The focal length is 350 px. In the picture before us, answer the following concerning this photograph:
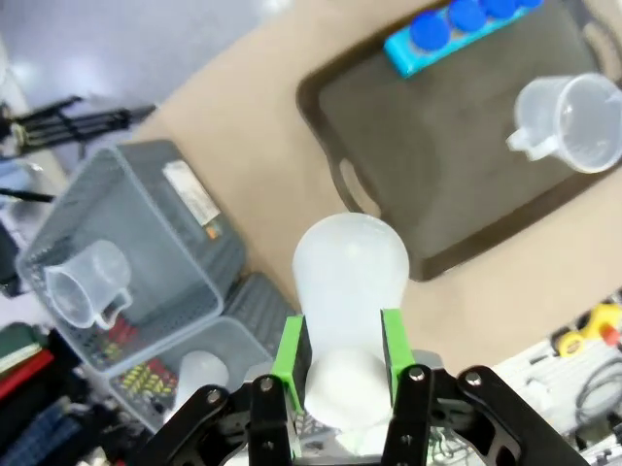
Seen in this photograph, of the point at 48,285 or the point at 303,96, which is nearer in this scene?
the point at 303,96

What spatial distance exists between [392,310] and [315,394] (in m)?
0.05

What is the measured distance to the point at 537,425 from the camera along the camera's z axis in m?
0.07

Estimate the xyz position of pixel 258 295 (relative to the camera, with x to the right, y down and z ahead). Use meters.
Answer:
(-0.069, 0.072, 0.436)

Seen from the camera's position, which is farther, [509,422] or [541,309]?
[541,309]

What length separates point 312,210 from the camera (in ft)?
1.45

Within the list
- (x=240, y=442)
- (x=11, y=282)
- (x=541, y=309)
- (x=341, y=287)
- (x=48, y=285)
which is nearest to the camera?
(x=240, y=442)

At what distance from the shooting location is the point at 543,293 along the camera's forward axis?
43.9cm

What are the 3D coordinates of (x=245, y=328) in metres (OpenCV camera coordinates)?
(-0.073, 0.097, 0.369)

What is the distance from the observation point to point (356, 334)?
0.15 m

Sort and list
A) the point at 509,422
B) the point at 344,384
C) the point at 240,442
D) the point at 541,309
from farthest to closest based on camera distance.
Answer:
the point at 541,309, the point at 344,384, the point at 240,442, the point at 509,422

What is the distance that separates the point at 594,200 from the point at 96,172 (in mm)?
650

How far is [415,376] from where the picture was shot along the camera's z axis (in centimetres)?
10.1

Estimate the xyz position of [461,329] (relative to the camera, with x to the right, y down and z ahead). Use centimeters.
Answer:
(21.9, 13.4, 47.9)

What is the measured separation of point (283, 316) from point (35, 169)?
1.85 metres

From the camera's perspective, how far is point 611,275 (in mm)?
409

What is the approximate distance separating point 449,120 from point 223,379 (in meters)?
0.51

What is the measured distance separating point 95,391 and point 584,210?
9.474ft

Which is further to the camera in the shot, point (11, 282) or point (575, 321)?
point (11, 282)

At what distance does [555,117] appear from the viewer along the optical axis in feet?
0.82

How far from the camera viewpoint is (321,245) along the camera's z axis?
21.9 cm

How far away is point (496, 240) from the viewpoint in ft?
1.29

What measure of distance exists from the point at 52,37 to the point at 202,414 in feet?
6.61
